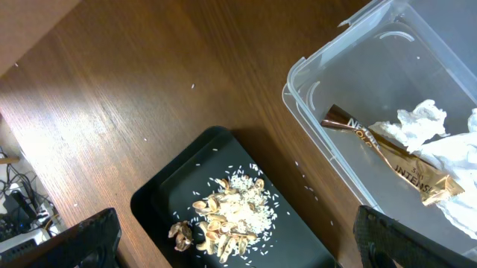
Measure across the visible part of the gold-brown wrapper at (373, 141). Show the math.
Real size ≈ 16.2 cm
Edge pixels: (331, 108), (447, 198)
Size in pixels = sqrt((447 - 331)^2 + (198 - 108)^2) = 147 px
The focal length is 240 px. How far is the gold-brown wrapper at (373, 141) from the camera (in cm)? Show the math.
Distance from the camera = focal length * real size / size in pixels = 240 * 16.2 / 147 = 26.4 cm
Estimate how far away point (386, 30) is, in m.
0.30
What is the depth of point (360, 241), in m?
0.09
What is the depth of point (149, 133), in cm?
37.3
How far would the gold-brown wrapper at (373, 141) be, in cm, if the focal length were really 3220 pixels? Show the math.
Distance from the camera = focal length * real size / size in pixels = 3220 * 16.2 / 147 = 354.9 cm
